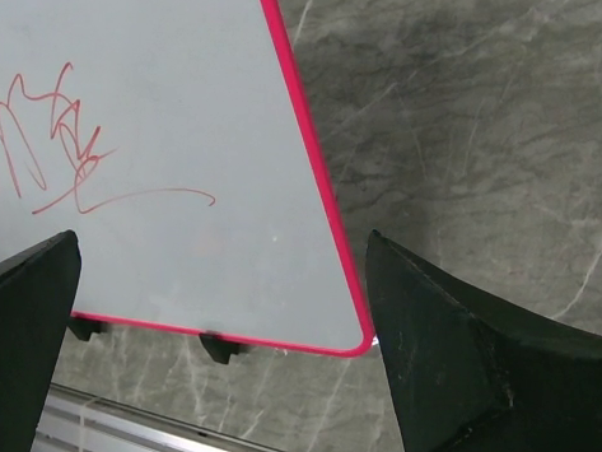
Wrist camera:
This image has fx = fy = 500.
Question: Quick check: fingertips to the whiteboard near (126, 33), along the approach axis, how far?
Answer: 131 millimetres.

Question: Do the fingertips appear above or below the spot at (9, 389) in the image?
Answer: Above.

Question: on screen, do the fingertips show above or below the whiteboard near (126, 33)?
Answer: Below.

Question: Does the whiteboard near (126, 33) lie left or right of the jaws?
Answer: Left.

